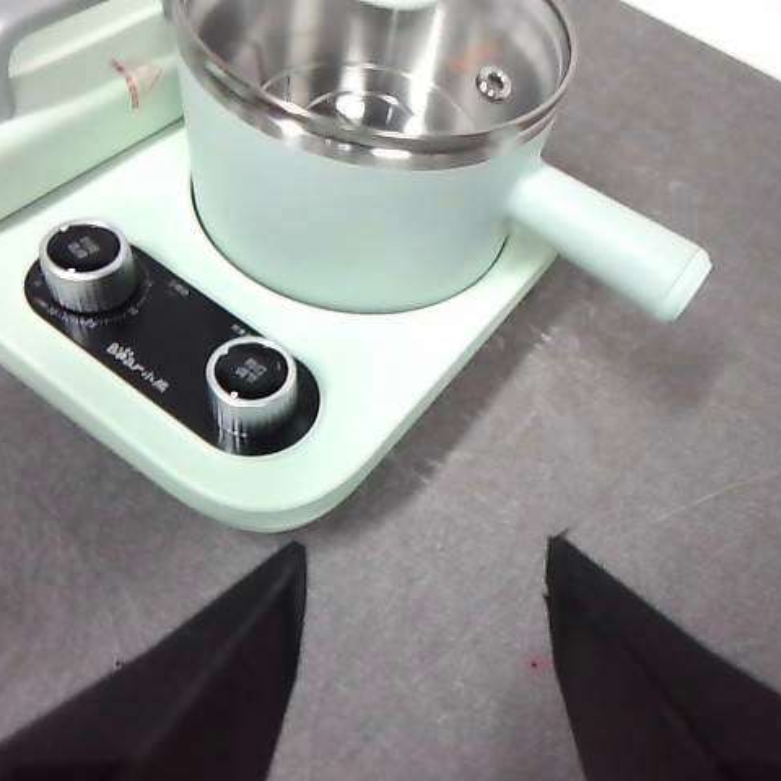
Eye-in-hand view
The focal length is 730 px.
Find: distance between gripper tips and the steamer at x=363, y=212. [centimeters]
17.9
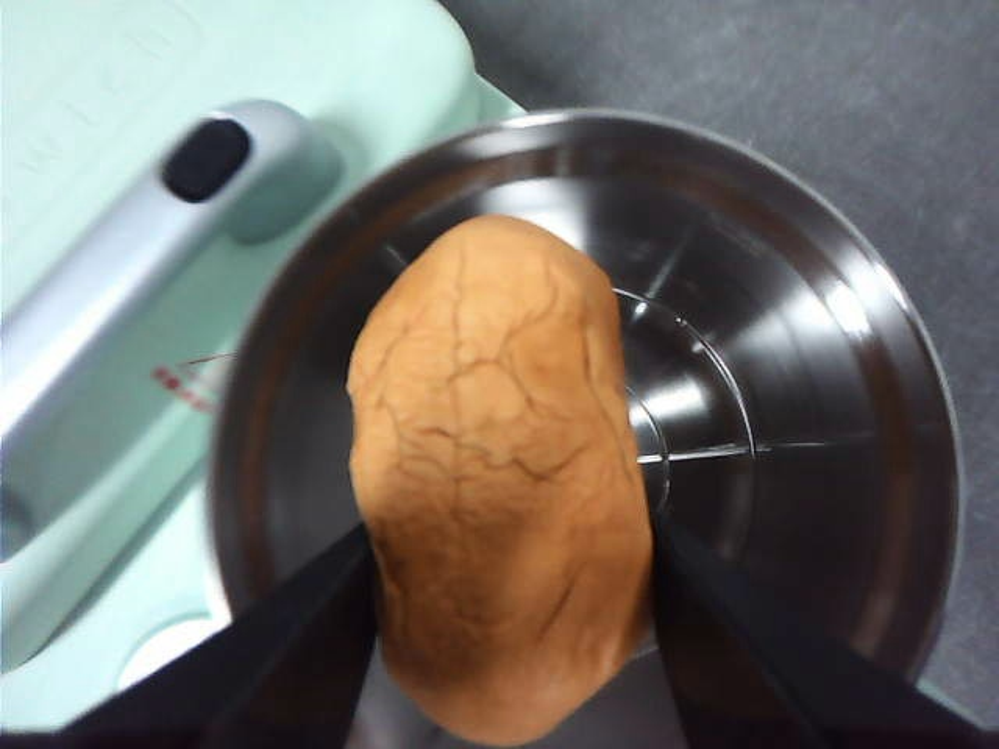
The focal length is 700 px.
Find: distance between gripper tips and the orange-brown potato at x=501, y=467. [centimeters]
2.2
